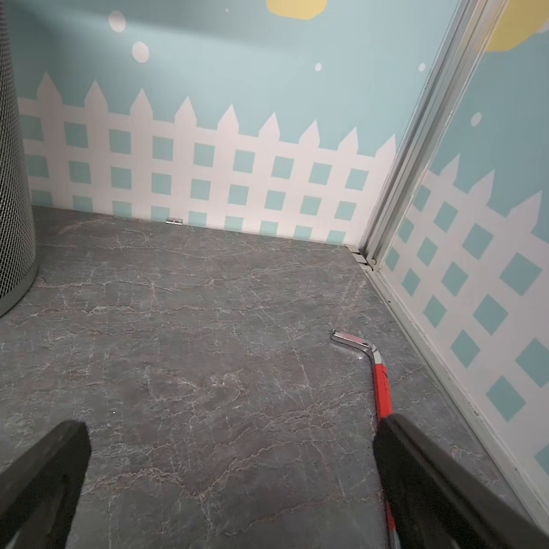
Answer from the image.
(1) would 20 cm of forward travel leave the gripper short of the hex key located at (377, 372)
Return a boolean.
Solution: false
(2) The hex key located at (377, 372), left of the hand or right of it?
Solution: I'm going with right.
